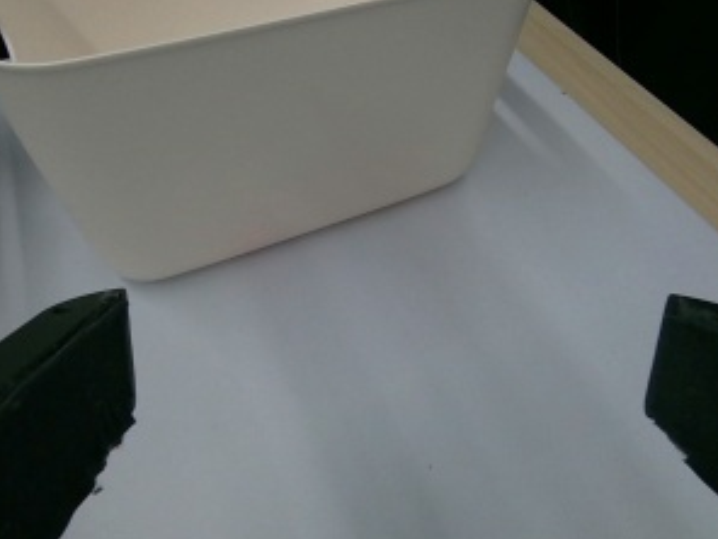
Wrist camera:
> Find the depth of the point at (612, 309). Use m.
0.301 m.
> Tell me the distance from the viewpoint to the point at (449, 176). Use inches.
About 13.2 in from the camera.
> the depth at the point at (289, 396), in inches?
The camera is 10.3 in from the point at (289, 396).
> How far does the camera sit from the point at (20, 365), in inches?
Close to 2.4 in.
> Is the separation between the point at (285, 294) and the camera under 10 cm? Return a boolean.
false
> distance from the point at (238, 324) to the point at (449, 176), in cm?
Somewhere around 16.0 cm.
